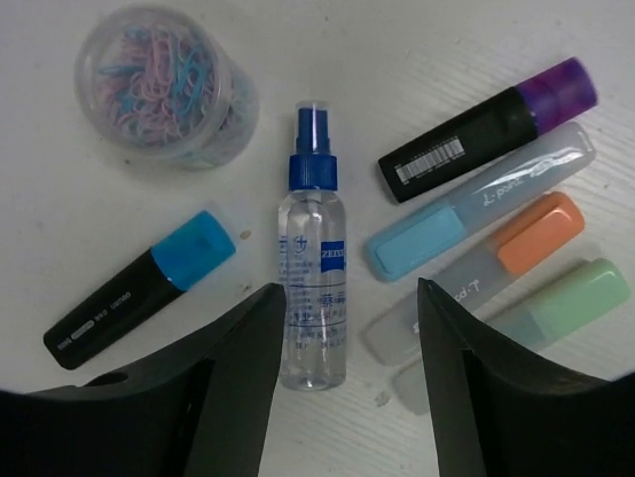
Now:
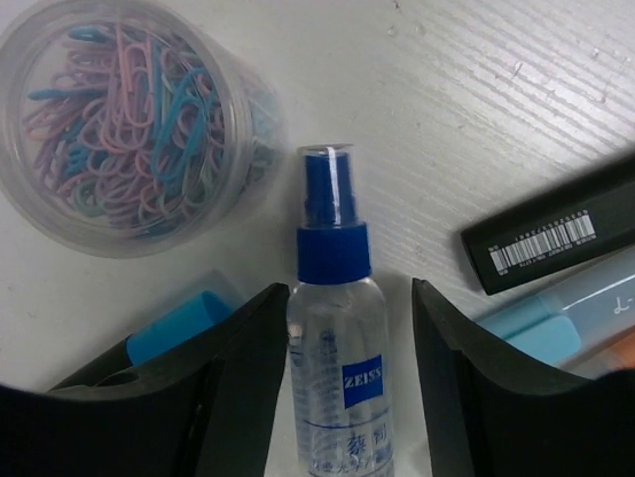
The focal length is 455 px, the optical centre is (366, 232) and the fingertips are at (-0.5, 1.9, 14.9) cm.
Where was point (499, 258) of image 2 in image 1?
[402, 173]
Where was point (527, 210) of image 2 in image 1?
[419, 140]
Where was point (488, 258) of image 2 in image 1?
[395, 173]
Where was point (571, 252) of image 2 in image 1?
[449, 166]
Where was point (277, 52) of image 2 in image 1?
[251, 52]
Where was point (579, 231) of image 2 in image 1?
[453, 150]
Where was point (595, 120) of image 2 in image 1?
[463, 83]
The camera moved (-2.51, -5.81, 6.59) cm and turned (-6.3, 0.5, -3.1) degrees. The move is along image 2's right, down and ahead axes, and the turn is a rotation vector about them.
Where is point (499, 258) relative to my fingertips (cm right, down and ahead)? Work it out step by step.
In image 1: (402, 173)
Lens distortion: small
With the camera's turn undone = (402, 173) rotated by (6.3, -0.5, 3.1) degrees = (403, 123)
Shift in y = 123 - 258 = -135 px
Pixels from centre = 123 - 232 = -109 px
Depth = (focal length * move down - pixels from centre * move ahead) / shift = (455 * (-5.81) - (-109) * 6.59) / (-135) = (-2643.55 - (-718.31)) / (-135) = -1925.24 / (-135) = 14.3 cm
Right of the camera = (x - centre x) * depth / focal length = (499 - 366) * 14.3 / 455 = 4.2 cm
Down from the camera = (y - centre y) * depth / focal length = (258 - 232) * 14.3 / 455 = 0.8 cm
Offset = (right, down, depth) - fingertips = (4.2, 0.8, 14.3) - (-0.5, 1.9, 14.9) = (4.7, -1.1, -0.6) cm
Between the fingers? maybe
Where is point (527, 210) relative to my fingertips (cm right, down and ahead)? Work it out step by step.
In image 1: (419, 140)
Lens distortion: small
With the camera's turn undone = (419, 140) rotated by (6.3, -0.5, 3.1) degrees = (423, 90)
Shift in y = 90 - 210 = -120 px
Pixels from centre = 90 - 232 = -142 px
Depth = (focal length * move down - pixels from centre * move ahead) / shift = (455 * (-5.81) - (-142) * 6.59) / (-120) = (-2643.55 - (-935.78)) / (-120) = -1707.77 / (-120) = 14.2 cm
Right of the camera = (x - centre x) * depth / focal length = (527 - 366) * 14.2 / 455 = 5.0 cm
Down from the camera = (y - centre y) * depth / focal length = (210 - 232) * 14.2 / 455 = -0.7 cm
Offset = (right, down, depth) - fingertips = (5.0, -0.7, 14.2) - (-0.5, 1.9, 14.9) = (5.5, -2.6, -0.7) cm
Between the fingers? no
